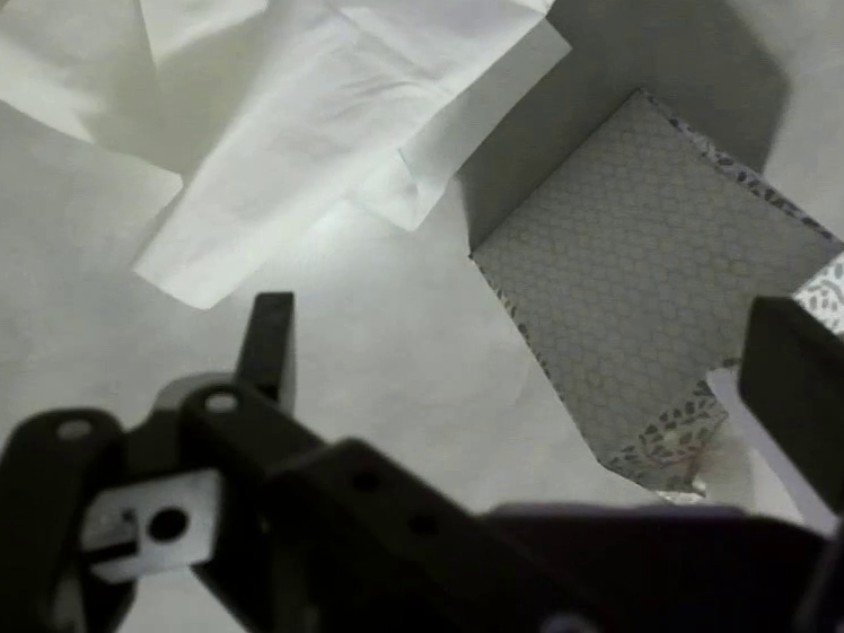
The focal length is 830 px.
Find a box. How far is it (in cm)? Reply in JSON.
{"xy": [643, 272], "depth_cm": 32.6}
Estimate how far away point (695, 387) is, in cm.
28.7
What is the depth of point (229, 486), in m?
0.105
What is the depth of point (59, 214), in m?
0.338
